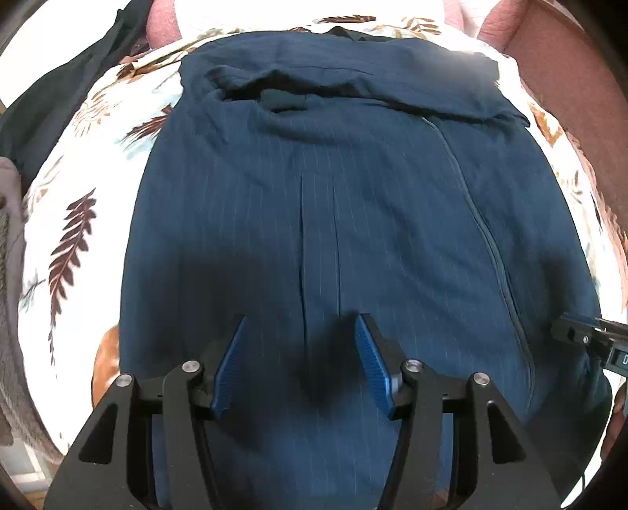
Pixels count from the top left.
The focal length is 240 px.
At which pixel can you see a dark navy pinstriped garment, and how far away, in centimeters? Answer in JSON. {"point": [353, 196], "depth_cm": 16}
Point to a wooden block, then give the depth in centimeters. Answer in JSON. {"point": null, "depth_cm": null}
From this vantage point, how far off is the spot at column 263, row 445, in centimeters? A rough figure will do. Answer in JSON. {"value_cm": 11}
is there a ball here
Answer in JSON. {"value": false}
